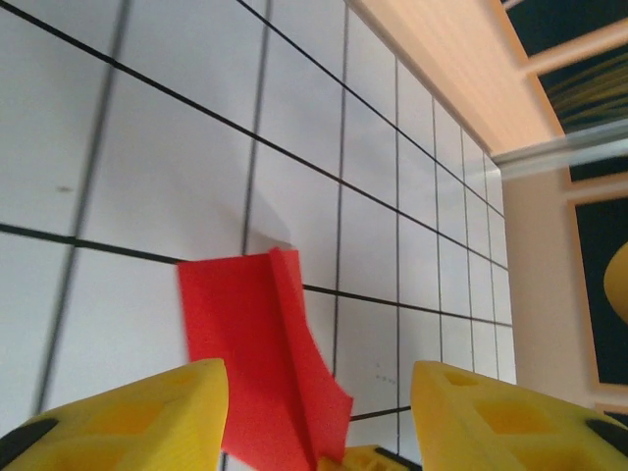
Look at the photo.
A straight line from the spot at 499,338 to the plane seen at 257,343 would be 50.6 cm long.
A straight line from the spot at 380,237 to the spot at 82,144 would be 27.1 cm long.
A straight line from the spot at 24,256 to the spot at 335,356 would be 22.2 cm long.
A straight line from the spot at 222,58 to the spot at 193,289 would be 15.9 cm long.
